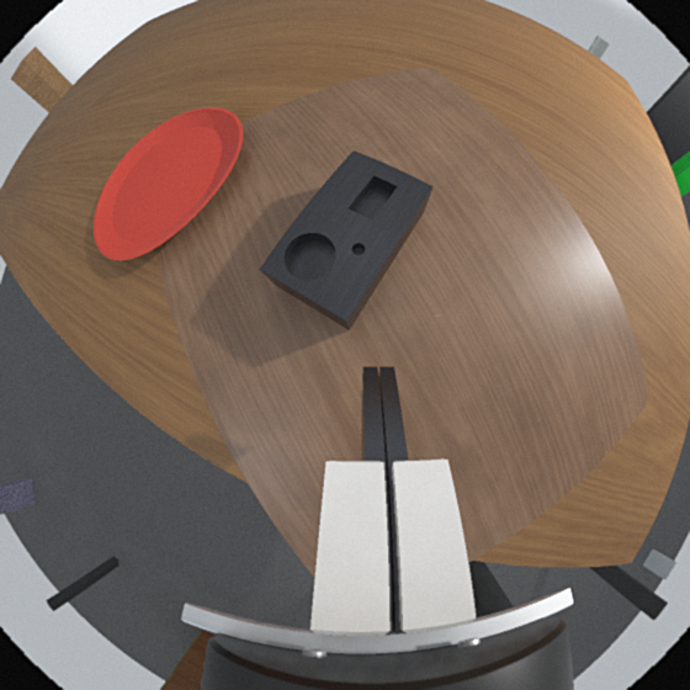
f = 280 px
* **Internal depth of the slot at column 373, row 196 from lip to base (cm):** 0.9
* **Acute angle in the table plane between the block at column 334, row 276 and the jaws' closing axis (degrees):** 59
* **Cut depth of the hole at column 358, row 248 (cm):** 0.6
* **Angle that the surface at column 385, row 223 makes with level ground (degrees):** 0
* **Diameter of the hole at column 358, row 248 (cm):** 0.8
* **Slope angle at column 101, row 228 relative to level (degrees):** 30
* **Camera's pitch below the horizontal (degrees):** 84
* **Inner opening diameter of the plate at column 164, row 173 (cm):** 18.5
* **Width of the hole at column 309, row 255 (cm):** 3.0
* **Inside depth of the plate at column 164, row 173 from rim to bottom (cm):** 1.1
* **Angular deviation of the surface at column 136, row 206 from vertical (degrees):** 90
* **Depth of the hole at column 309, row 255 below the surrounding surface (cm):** 1.0
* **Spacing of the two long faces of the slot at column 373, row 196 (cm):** 1.7
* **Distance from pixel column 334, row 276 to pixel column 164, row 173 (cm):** 23.0
